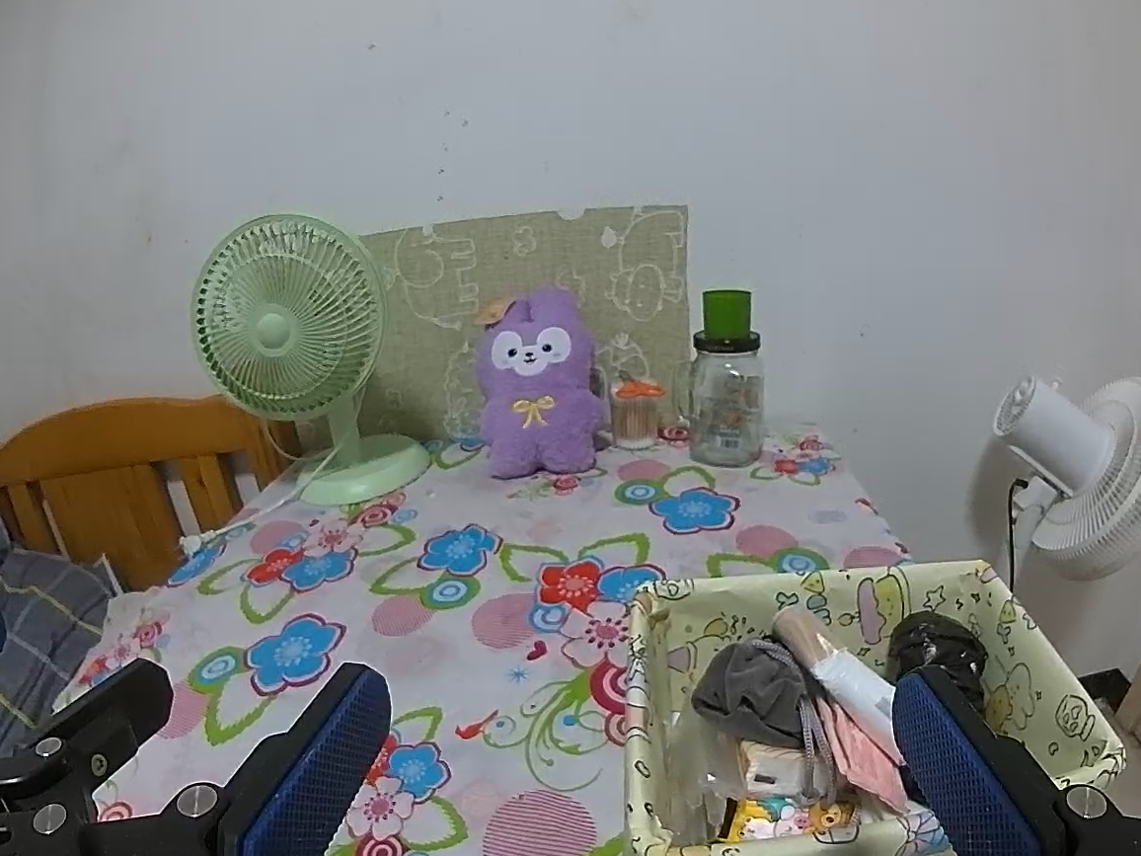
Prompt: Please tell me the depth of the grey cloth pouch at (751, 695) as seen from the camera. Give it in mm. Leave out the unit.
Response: 249

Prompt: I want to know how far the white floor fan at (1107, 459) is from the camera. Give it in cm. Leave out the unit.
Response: 60.5

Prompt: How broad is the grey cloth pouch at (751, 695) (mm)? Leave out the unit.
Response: 50

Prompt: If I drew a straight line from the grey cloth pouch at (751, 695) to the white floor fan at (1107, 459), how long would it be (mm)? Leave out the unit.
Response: 666

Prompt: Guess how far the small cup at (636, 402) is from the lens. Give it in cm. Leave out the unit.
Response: 69.6

